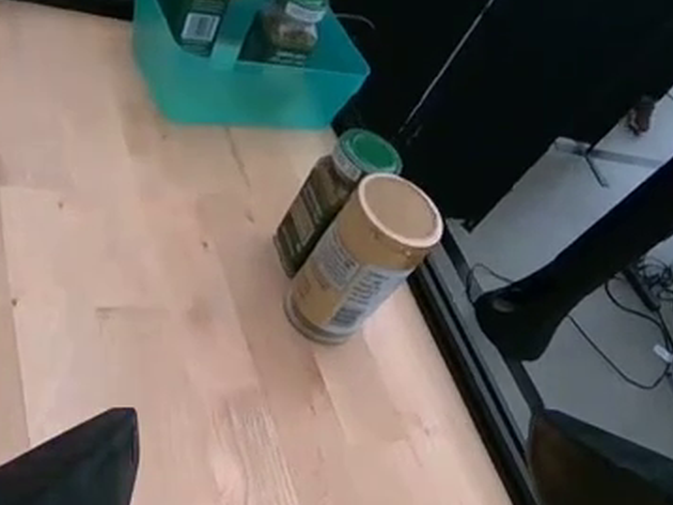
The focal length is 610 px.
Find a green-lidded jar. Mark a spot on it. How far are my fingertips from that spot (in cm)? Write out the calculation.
Where the fingertips would meet: at (335, 432), depth ≈ 10.9 cm
Green-lidded jar: at (361, 154), depth ≈ 38.6 cm
Forward = object depth − fingertip depth = 38.6 − 10.9 = 27.7 cm
Right of the fingertips ≈ 4.4 cm
Down from the fingertips ≈ -12.9 cm
Straight-line distance = √(forward² + right² + down²) = √(27.7² + 4.4² + (-12.9)²) = 30.9 cm
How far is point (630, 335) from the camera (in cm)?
213.7
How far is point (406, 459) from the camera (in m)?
0.40
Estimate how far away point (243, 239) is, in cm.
45.7
